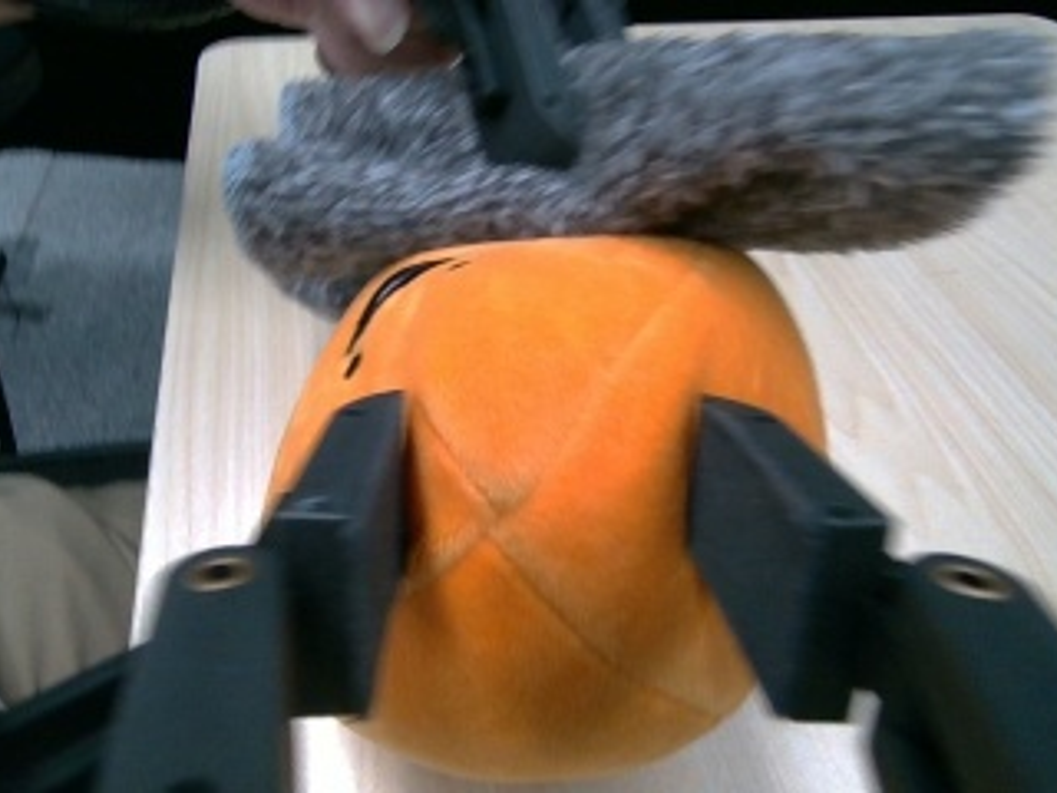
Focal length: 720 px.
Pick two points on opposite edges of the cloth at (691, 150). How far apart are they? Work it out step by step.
Actual span ~ 14.1 cm
Endpoints: (230, 205), (1047, 109)
Apparent span = sqrt((1047 - 230)**2 + (205 - 109)**2) = 823 px
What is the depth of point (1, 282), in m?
1.246
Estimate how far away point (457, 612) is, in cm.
9.1
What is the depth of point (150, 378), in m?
1.127
